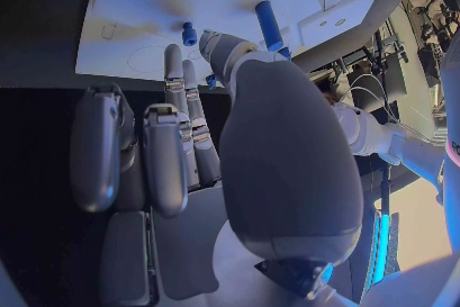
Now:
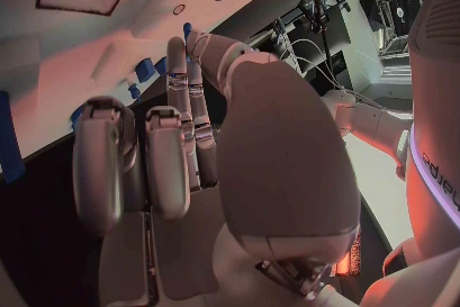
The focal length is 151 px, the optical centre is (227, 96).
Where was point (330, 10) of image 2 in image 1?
[388, 58]
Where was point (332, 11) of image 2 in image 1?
[390, 59]
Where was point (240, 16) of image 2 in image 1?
[330, 43]
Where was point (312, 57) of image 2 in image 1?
[368, 103]
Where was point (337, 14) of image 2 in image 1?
[396, 62]
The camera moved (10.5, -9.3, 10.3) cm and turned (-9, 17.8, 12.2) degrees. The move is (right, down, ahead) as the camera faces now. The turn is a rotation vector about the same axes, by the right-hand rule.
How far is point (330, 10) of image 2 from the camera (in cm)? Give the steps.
Same point in image 1: (388, 58)
Lens distortion: too large to triangulate
Estimated depth ≈ 110.1 cm
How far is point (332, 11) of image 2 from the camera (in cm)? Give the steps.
Same point in image 1: (390, 59)
Lens distortion: too large to triangulate
Estimated depth ≈ 109.4 cm
